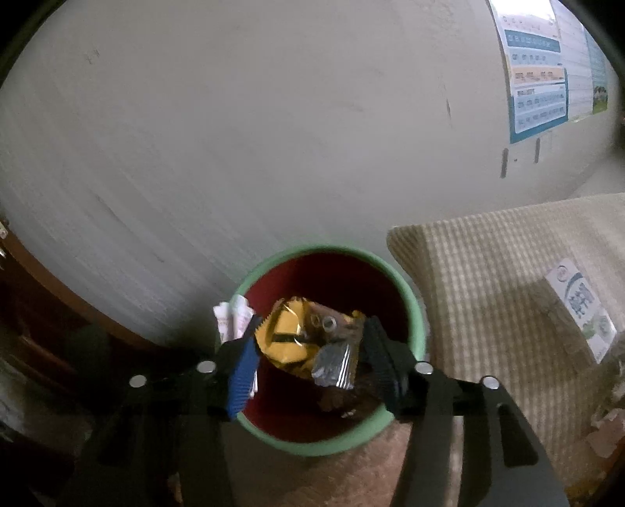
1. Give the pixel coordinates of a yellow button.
Not in this picture
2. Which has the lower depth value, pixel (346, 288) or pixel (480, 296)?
Pixel (480, 296)
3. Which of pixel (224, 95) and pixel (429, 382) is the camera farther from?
Pixel (224, 95)
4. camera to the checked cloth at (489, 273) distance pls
0.21 metres
